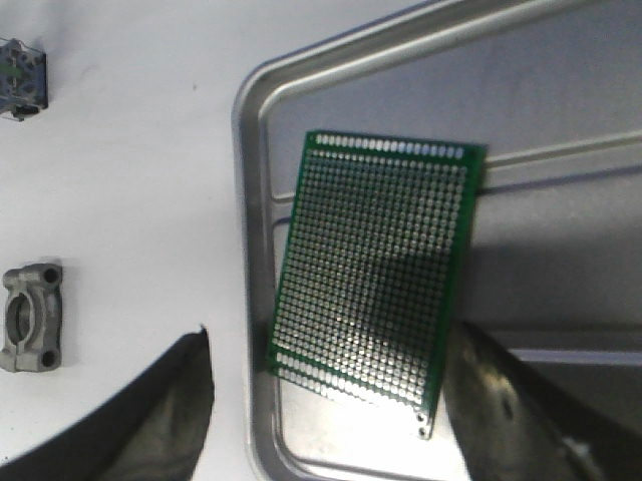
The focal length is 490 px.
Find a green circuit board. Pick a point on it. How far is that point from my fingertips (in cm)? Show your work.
Where the fingertips would meet: at (330, 364), depth ≈ 11.7 cm
Green circuit board: at (382, 212), depth ≈ 15.3 cm
Forward = object depth − fingertip depth = 15.3 − 11.7 = 3.6 cm
Right of the fingertips ≈ 1.7 cm
Down from the fingertips ≈ -3.7 cm
Distance = √(forward² + right² + down²) = √(3.6² + 1.7² + (-3.7)²) = 5.4 cm
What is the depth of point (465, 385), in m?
0.101
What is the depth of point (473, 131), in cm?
14.1
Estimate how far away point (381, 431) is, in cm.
15.0
